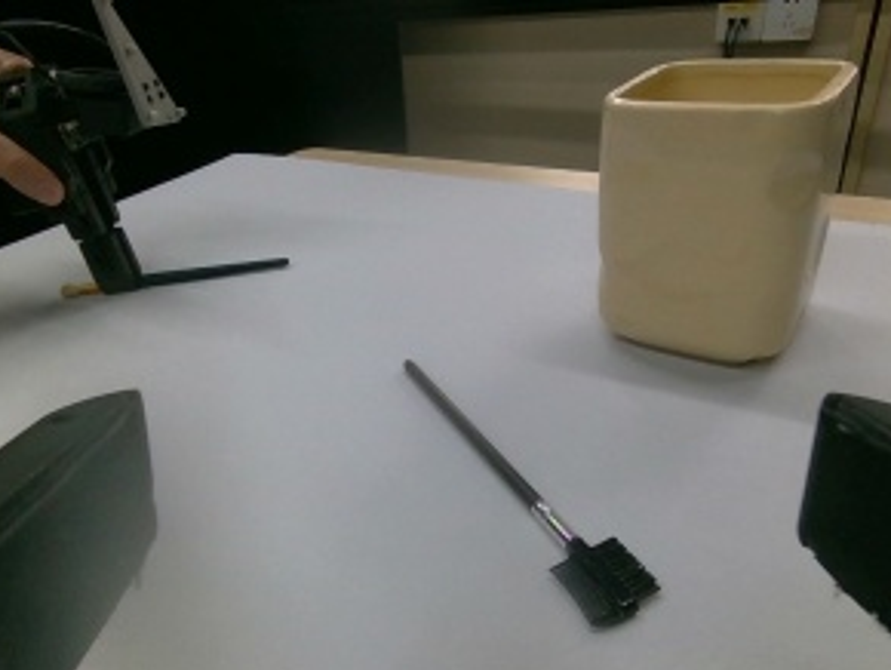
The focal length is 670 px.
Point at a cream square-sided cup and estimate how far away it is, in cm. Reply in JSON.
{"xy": [720, 201], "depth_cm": 24.7}
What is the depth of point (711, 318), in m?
0.274
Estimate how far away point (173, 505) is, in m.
0.261
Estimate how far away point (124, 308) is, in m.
0.420
